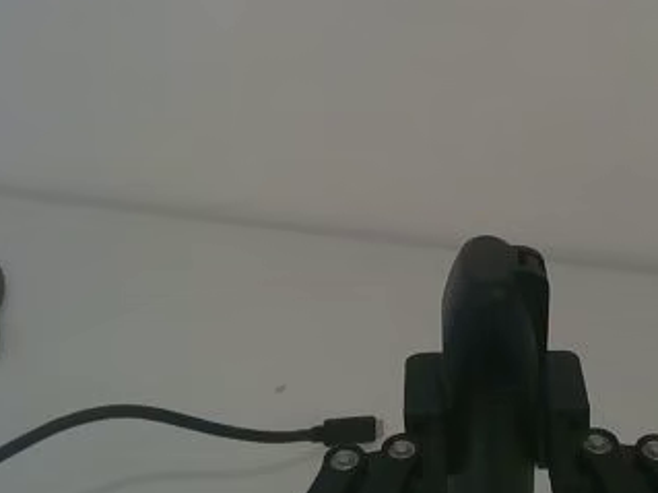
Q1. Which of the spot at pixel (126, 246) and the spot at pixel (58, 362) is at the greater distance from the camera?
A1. the spot at pixel (126, 246)

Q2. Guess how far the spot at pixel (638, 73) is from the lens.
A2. 48.9 centimeters

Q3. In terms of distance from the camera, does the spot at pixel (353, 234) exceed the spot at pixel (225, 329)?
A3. yes

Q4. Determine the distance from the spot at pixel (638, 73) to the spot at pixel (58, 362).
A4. 38.4 centimeters

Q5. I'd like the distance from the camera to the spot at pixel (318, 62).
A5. 54.6 centimeters

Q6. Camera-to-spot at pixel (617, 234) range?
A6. 54.4 centimeters

